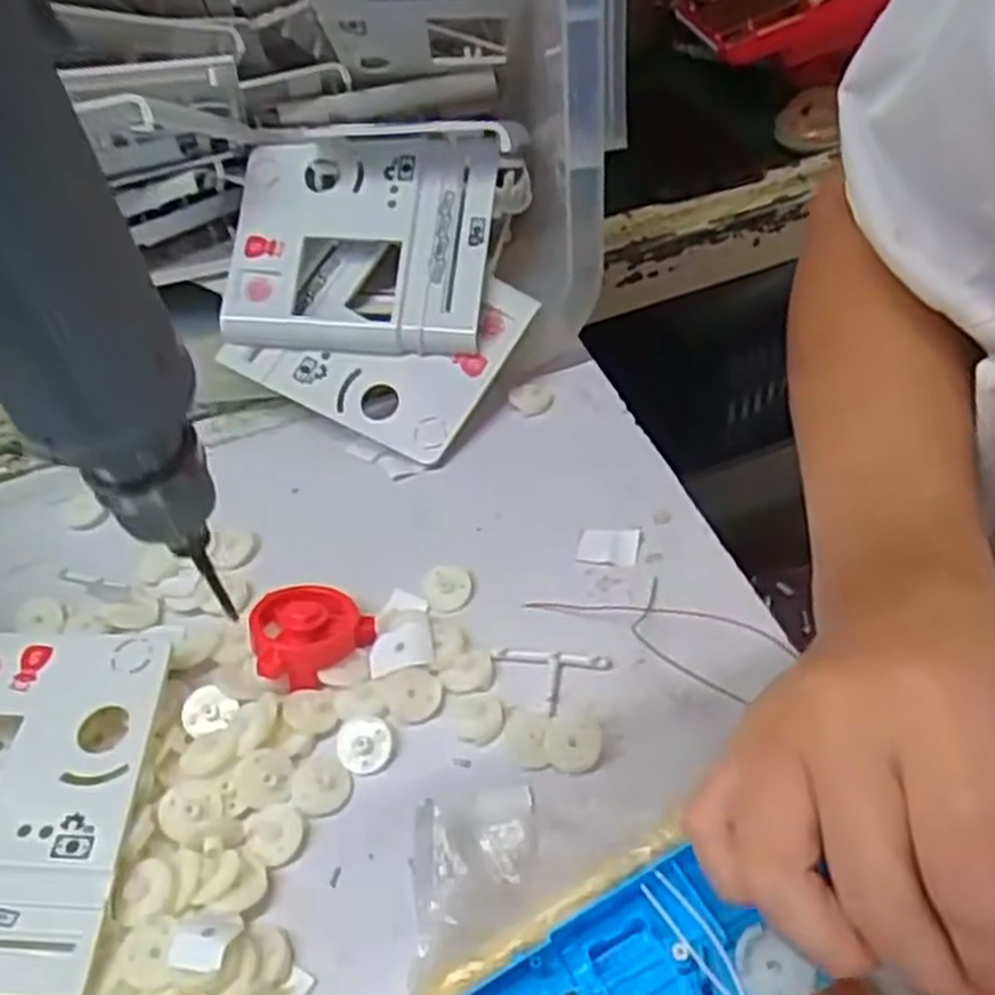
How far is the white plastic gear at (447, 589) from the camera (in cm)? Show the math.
Edge pixels: (421, 589), (473, 589)
Physical span ≈ 2.4 cm
Span in the image = 473 - 421 = 52 px
Focal length ≈ 910 px
Distance from the camera = focal length · physical span / span in the image = 910 · 2.4 / 52 = 42.0 cm
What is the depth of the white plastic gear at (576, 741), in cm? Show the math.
Edge pixels: (543, 744), (603, 744)
Physical span ≈ 2.4 cm
Span in the image = 603 - 543 = 60 px
Distance from the camera = focal length · physical span / span in the image = 910 · 2.4 / 60 = 36.4 cm
